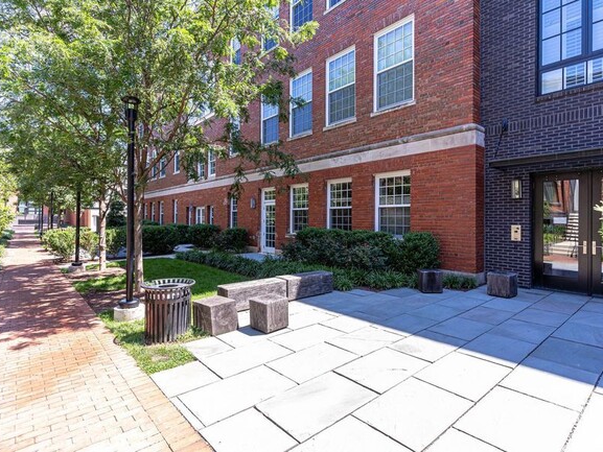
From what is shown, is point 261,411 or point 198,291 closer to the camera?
point 261,411

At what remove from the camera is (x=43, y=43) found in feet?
19.2

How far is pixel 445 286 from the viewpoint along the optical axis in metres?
8.50

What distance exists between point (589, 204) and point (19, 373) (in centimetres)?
1027

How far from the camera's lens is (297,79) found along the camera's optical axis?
14216 mm

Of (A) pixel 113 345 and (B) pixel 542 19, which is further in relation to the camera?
(B) pixel 542 19

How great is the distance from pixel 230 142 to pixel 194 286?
3787 mm

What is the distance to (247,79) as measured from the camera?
25.5 ft

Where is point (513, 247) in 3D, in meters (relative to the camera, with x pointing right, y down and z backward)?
(5.11, 0.53, -8.34)

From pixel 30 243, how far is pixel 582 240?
29.9 m

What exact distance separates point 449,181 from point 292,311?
5317mm

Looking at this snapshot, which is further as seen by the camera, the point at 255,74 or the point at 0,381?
the point at 255,74

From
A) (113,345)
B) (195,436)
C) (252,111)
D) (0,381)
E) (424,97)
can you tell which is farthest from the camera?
(252,111)

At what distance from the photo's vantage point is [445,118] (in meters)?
9.01

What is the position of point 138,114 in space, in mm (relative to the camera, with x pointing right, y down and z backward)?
(-3312, -2276, -7179)

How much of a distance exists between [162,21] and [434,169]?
7120 millimetres

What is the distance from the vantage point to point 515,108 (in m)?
8.28

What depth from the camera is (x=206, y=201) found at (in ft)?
67.1

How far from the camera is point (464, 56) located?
8650 mm

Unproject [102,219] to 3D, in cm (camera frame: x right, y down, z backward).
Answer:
(-715, -23, -1275)

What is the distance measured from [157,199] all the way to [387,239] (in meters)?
22.9

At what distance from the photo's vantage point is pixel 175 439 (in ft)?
9.50

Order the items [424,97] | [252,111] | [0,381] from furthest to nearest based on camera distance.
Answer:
[252,111]
[424,97]
[0,381]
